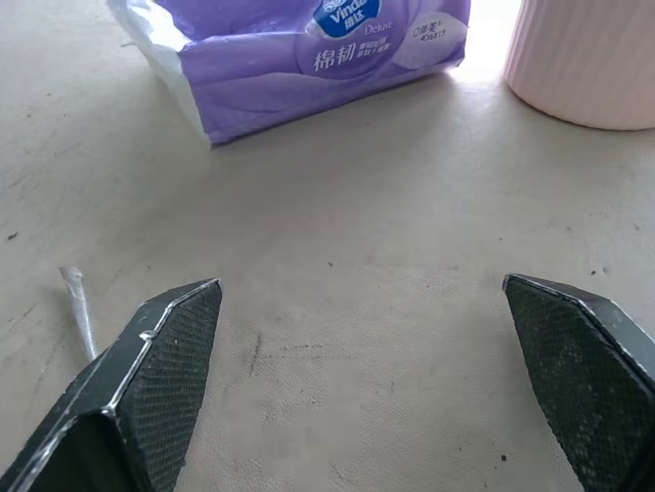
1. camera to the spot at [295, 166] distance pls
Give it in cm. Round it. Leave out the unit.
14
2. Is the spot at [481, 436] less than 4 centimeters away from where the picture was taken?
no
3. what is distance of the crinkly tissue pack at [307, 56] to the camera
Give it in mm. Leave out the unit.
145
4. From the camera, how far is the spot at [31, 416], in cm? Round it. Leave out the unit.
9
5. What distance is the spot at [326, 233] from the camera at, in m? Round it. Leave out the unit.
0.13
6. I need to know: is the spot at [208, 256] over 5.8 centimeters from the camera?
yes
